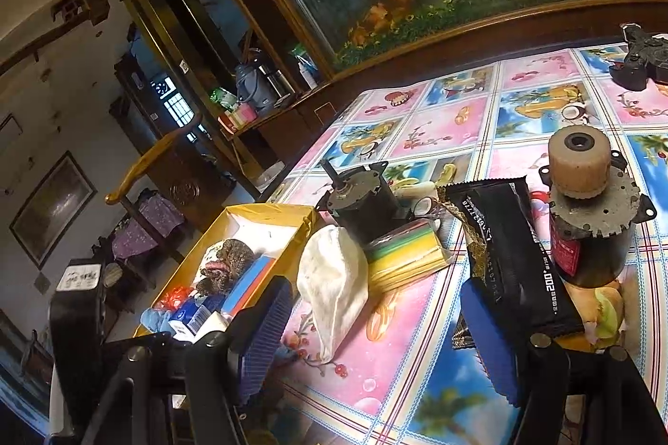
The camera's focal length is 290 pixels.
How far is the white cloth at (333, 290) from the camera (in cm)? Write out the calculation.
True size ≈ 4.7 cm
Edges: (305, 300), (367, 280)
Apparent size = sqrt((367 - 305)^2 + (300 - 280)^2) = 65 px
Distance from the camera = focal length * true size / apparent size = 290 * 4.7 / 65 = 21.0 cm
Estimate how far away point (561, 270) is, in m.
0.152
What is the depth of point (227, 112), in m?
1.880
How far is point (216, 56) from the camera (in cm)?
186.3
